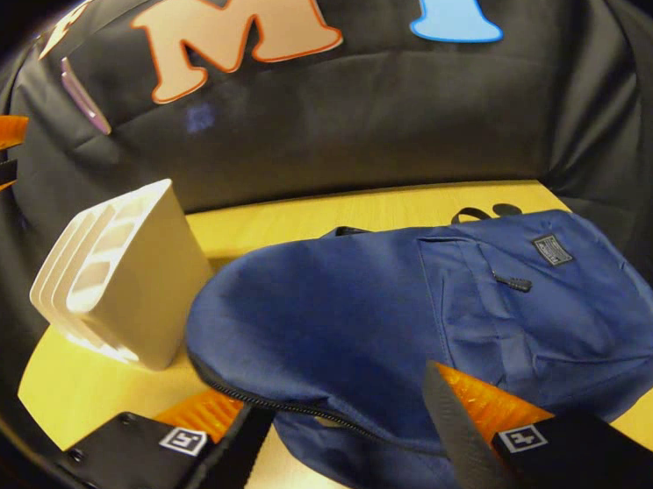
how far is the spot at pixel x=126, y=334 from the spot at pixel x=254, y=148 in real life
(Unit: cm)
The spot at pixel x=126, y=334 lies at a distance from the spot at pixel x=254, y=148 of about 46.3 cm.

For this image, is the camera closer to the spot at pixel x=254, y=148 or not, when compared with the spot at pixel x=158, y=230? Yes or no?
no

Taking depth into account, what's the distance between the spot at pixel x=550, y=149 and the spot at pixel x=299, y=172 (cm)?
Going straight from the spot at pixel x=550, y=149 to the spot at pixel x=299, y=172 covers 58.4 cm.

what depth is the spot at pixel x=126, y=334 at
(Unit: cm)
The range from the camera to the spot at pixel x=126, y=334 is 26.5 cm.

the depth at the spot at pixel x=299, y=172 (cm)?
Along the camera's viewing axis, the spot at pixel x=299, y=172 is 59.4 cm out.

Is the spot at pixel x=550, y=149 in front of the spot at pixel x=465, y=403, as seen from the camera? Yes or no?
no

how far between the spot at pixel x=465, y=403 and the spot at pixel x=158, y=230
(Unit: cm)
The estimated distance from the spot at pixel x=158, y=230 to the spot at pixel x=465, y=403 is 39.0 cm.

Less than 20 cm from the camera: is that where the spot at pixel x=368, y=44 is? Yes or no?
no

